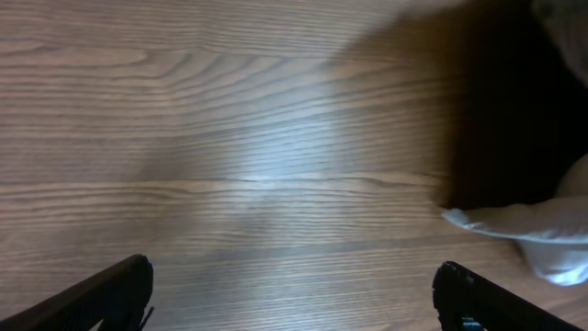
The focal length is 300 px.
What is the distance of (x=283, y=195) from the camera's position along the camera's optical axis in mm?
303

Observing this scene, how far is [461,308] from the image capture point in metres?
0.08

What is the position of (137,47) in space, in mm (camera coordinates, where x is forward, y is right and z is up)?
(280, -149, 112)

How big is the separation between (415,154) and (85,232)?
0.34 meters

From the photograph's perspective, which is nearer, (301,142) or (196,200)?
(196,200)

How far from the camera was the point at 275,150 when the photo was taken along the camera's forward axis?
303 millimetres

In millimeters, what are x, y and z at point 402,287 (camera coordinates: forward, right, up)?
(327, 118, -133)

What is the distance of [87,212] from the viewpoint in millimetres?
267

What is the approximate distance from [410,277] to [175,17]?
1.194ft

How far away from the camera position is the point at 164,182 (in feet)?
0.92

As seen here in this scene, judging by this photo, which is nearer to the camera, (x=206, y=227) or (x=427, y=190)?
(x=206, y=227)

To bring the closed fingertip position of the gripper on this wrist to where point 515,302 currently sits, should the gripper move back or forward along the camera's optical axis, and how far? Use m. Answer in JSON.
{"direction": "back", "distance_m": 0.029}

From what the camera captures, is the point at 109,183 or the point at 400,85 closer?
the point at 109,183

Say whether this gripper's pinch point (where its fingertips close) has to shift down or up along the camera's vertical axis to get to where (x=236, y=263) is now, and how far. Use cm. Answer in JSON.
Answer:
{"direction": "down", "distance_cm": 6.1}

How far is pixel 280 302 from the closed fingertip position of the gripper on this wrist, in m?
0.23

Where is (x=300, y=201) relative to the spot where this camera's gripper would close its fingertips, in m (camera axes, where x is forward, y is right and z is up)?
(0.211, 0.007, -0.003)

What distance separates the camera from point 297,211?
1.002 feet

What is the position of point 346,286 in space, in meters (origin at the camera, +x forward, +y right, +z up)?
(0.314, 0.054, -0.127)

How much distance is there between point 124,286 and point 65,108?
259 mm

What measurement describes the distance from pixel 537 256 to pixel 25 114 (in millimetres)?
539

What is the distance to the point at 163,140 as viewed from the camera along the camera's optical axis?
28.1 centimetres

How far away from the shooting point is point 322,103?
314 millimetres

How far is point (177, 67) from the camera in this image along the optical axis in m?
0.29

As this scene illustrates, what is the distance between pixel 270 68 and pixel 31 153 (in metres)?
0.23

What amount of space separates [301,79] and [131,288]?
0.865 ft
